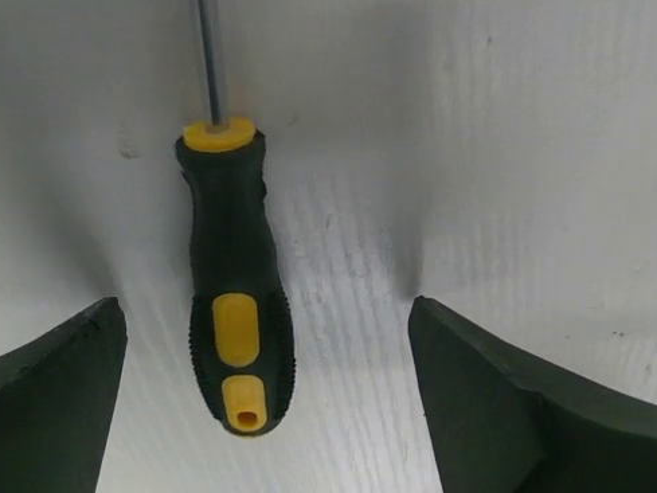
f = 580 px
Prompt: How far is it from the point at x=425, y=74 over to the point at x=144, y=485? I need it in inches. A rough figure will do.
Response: approximately 7 inches

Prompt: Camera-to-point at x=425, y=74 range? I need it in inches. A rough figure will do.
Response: approximately 5 inches

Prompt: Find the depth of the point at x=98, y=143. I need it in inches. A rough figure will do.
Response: approximately 5 inches

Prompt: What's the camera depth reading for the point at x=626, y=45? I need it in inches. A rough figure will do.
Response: approximately 5 inches

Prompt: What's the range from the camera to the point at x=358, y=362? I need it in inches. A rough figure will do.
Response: approximately 7 inches

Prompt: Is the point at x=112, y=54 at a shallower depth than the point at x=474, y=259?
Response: yes

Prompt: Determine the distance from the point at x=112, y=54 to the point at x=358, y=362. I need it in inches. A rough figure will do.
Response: approximately 4 inches

